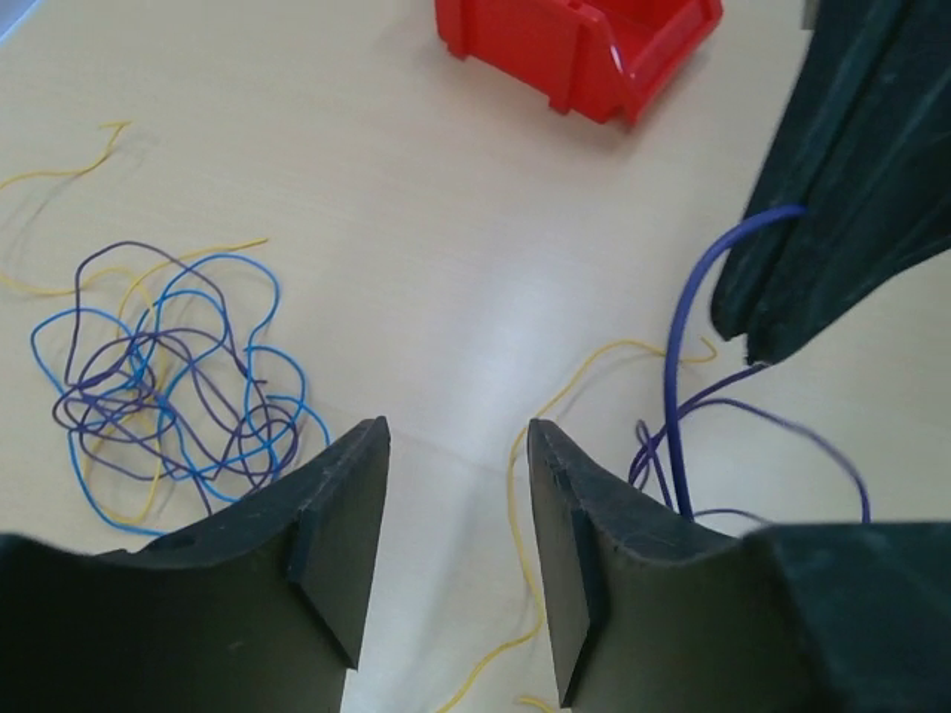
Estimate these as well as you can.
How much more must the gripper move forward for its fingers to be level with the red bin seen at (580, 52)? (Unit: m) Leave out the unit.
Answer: 0.288
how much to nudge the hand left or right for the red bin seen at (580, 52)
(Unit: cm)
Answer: 6.8 to the right
